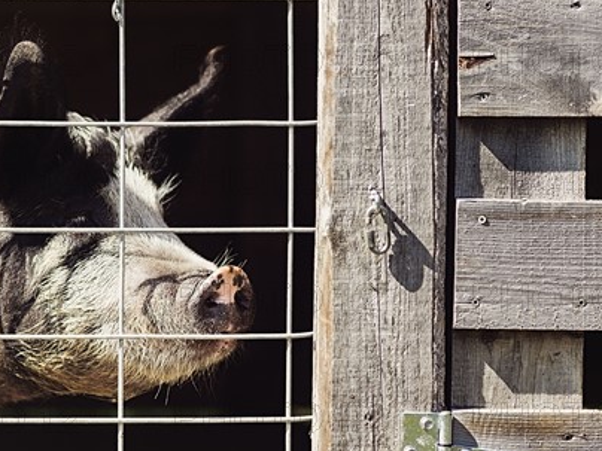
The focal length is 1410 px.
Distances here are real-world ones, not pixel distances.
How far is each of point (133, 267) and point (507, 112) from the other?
54.1 inches

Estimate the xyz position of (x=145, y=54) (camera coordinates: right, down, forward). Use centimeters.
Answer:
(-70, -77, 637)

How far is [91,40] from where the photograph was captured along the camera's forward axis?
6.34 m

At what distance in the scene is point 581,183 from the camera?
6.94 feet

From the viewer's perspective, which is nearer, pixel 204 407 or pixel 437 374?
pixel 437 374

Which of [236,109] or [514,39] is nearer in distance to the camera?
[514,39]

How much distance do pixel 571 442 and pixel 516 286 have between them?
0.25m

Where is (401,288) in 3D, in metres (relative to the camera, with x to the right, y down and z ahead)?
(0.15, 0.09, 2.10)

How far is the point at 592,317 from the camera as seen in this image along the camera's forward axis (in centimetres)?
209

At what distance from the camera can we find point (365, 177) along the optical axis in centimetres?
210

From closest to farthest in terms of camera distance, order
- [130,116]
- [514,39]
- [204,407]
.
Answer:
[514,39] → [130,116] → [204,407]

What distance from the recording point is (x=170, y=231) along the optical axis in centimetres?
221

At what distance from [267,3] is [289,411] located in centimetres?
415

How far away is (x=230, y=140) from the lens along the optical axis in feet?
21.1

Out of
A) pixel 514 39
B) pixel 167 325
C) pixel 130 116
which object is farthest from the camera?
pixel 130 116

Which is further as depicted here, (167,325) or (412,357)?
(167,325)

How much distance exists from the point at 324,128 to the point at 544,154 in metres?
0.33

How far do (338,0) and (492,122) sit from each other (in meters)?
0.29

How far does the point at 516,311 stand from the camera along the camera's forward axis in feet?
6.84

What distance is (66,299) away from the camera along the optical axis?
327cm

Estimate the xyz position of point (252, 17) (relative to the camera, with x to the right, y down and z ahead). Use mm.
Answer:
(-217, -934, 6346)

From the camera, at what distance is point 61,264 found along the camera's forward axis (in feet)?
10.9

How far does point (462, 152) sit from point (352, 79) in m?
0.20
